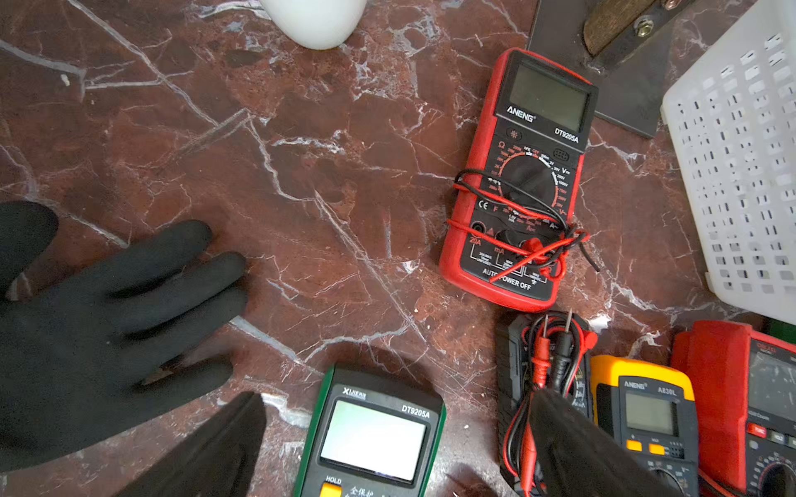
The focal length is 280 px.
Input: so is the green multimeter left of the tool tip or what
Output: yes
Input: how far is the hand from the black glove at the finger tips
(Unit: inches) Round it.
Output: 7
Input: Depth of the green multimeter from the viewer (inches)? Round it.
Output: 7
